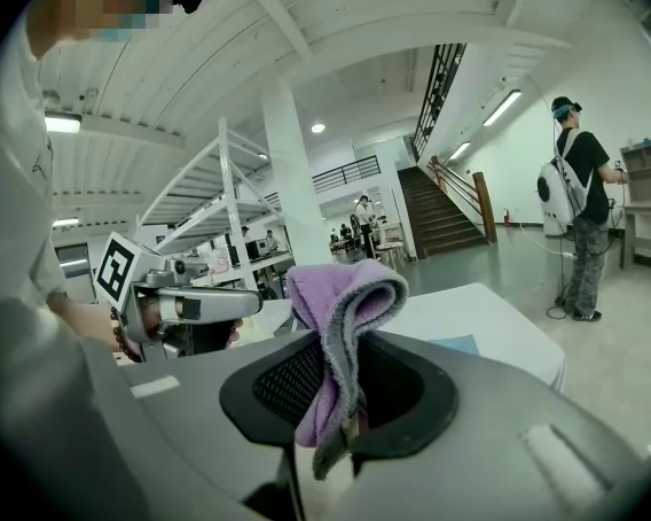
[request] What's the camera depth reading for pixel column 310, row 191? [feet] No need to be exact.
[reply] 4 feet
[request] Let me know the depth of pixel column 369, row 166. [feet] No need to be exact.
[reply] 21 feet
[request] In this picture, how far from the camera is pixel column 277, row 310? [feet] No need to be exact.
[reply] 5 feet
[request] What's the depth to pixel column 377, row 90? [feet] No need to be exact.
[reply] 14 feet
